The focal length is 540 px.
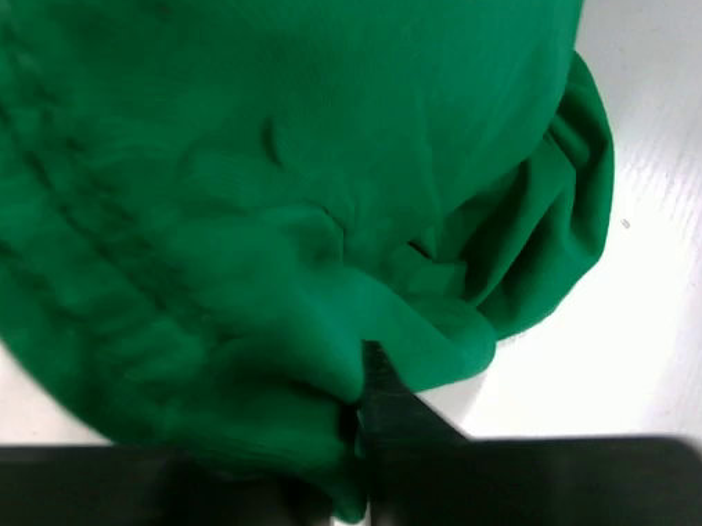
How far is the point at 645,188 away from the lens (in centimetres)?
28.2

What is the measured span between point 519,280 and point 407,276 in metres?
0.056

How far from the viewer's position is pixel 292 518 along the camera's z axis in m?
0.063

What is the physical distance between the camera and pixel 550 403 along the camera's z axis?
0.890 ft

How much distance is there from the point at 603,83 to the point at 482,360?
0.171 meters

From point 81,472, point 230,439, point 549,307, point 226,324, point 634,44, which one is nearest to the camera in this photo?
point 81,472

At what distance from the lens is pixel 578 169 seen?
270mm

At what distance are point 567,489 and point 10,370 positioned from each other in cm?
31.4

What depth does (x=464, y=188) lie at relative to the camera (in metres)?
0.208

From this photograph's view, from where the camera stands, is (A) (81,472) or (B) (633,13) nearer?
(A) (81,472)

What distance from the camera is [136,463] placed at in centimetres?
3.3

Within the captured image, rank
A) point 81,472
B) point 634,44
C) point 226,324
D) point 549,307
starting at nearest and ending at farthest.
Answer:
point 81,472 → point 226,324 → point 549,307 → point 634,44

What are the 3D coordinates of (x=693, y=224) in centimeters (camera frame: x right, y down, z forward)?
(18.1, -2.0, 27.9)

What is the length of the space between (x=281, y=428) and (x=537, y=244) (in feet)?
0.668

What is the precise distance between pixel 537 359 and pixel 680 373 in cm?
7.5

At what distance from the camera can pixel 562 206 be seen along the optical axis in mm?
260

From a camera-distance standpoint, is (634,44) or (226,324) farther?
(634,44)

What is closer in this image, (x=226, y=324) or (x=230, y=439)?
(x=230, y=439)

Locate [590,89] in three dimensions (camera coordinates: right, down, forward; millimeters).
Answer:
(121, -88, 273)

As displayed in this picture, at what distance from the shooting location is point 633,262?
10.94 inches

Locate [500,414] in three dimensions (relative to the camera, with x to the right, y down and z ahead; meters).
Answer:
(0.077, 0.078, 0.271)

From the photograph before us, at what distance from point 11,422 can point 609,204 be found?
32.3cm

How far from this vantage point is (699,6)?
293 mm
